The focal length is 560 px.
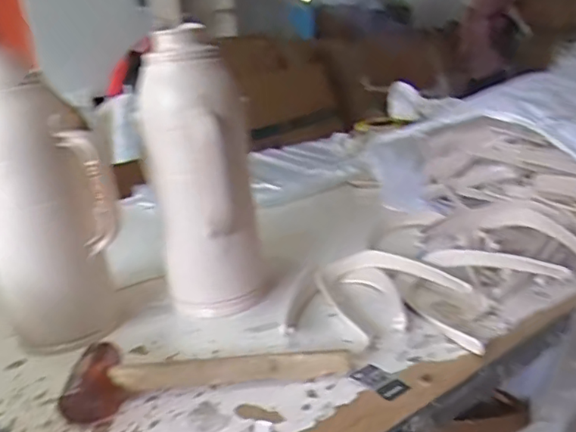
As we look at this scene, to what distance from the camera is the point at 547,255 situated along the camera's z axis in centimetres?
75.7

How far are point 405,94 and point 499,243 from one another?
51.12 inches

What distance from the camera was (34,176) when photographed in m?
0.642

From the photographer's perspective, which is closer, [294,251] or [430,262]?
[430,262]

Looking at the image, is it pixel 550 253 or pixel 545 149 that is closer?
pixel 550 253

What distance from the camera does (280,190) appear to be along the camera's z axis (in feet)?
4.119

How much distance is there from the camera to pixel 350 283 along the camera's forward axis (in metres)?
0.801

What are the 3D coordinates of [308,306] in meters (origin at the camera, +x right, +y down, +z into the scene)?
(0.027, 0.121, 0.744)

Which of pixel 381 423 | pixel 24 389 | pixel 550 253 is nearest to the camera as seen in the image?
pixel 381 423

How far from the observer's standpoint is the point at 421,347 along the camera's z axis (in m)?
0.623

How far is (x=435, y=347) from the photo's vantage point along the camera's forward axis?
2.034 feet

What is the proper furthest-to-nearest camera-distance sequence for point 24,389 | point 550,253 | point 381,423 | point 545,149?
1. point 545,149
2. point 550,253
3. point 24,389
4. point 381,423

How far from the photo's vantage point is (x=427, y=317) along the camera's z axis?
667mm

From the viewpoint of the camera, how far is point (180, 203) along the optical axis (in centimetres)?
70.0

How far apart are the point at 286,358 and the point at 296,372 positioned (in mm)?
17

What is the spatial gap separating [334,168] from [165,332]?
0.735 m

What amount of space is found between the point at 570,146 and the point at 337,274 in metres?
0.399

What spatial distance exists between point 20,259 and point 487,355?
0.545 metres

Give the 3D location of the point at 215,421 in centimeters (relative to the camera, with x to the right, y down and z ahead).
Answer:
(-7.0, 19.8, 53.2)

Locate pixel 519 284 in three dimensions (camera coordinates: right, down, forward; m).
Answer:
(0.296, 0.088, 0.722)

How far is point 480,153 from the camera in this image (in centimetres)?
88.4

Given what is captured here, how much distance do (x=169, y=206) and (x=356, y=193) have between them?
22.39 inches

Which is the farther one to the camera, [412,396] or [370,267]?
[370,267]
